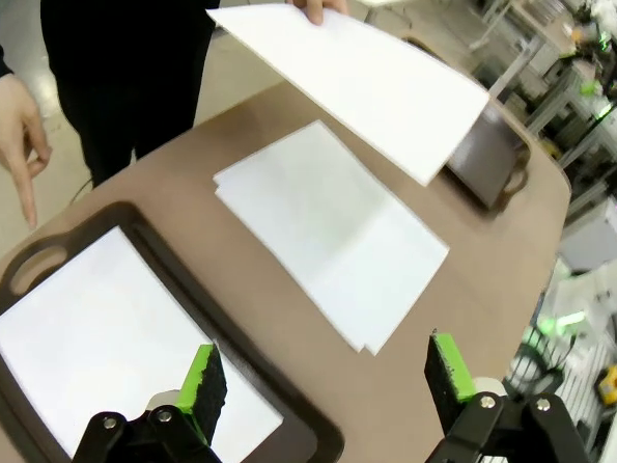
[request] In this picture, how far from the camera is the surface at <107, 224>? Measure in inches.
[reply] 16.1 in
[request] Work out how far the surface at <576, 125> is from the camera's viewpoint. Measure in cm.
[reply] 208.6 cm
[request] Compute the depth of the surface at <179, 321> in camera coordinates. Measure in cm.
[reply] 39.7 cm
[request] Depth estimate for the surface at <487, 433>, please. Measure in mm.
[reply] 76 mm
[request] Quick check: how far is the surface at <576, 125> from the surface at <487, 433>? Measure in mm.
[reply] 2837 mm
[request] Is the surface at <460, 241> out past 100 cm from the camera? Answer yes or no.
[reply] no
